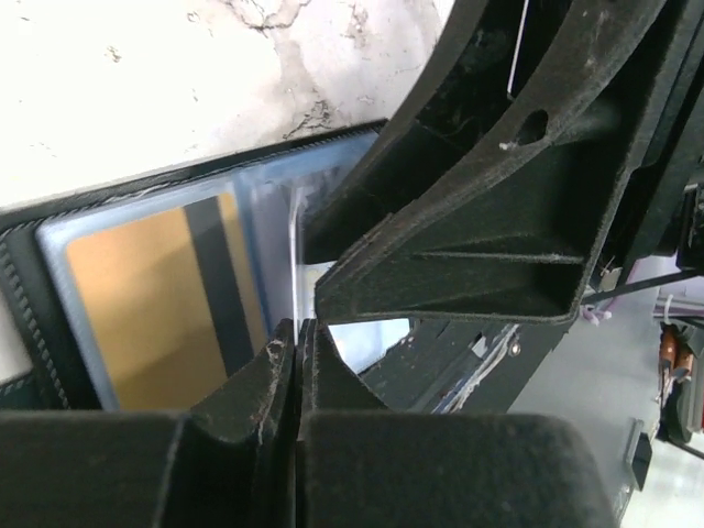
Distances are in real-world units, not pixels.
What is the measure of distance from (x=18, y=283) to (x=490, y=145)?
0.125 meters

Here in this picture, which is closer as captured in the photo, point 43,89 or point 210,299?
point 43,89

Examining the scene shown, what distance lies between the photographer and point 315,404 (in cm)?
8.1

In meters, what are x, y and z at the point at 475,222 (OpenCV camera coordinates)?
(0.035, -0.012, 0.139)

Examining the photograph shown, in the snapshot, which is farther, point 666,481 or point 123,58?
point 666,481

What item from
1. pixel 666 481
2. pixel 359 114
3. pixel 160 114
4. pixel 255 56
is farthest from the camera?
pixel 666 481

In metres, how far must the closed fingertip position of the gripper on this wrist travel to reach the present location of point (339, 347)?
0.064

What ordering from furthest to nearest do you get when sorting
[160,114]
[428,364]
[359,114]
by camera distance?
[428,364] → [359,114] → [160,114]

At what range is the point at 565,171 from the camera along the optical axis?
0.444 ft

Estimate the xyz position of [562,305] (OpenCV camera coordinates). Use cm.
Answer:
(6.5, 1.3, 15.1)

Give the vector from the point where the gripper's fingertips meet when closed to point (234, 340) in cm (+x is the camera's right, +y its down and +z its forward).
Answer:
(-2.6, 0.6, 1.8)

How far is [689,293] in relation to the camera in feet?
2.282

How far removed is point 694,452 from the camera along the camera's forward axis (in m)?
2.203

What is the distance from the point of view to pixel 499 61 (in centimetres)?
15.4

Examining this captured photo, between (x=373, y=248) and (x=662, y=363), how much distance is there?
33.23 inches

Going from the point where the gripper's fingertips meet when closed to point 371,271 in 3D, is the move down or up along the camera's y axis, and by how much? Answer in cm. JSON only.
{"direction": "up", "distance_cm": 1.8}

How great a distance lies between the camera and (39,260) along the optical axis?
11.7 cm

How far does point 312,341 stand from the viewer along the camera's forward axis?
0.388ft

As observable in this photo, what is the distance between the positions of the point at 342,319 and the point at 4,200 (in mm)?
96

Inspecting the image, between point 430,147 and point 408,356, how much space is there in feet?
0.417

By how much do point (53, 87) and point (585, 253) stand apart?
0.150 metres

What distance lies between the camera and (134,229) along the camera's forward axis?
0.445 feet

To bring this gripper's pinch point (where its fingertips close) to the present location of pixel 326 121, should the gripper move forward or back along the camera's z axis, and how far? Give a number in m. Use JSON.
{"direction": "forward", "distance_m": 0.041}

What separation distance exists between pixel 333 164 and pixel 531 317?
92mm

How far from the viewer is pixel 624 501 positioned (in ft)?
2.377

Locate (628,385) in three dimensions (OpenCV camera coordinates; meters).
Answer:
(0.365, 0.161, 0.644)
